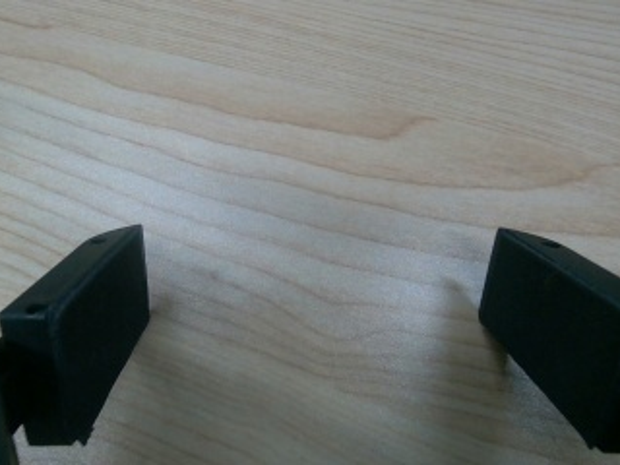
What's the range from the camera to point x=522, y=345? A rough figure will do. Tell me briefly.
Roughly 3 inches from the viewpoint.

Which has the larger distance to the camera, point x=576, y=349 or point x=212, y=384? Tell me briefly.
Point x=212, y=384 is further away.

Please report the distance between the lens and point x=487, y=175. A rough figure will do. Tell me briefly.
It's 5 inches away.

